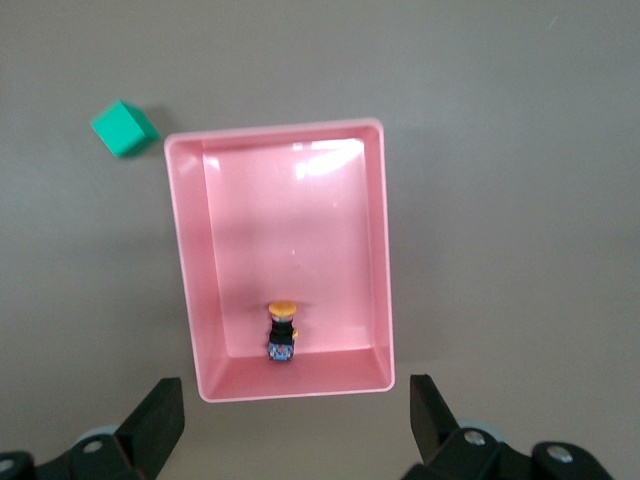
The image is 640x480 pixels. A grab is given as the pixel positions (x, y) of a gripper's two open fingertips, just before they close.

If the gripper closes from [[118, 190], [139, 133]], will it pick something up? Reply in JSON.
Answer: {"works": false, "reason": "finger_hits_object"}

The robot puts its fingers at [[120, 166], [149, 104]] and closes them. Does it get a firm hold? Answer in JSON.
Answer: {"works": true}

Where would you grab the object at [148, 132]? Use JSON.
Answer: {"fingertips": [[117, 160], [142, 103]]}

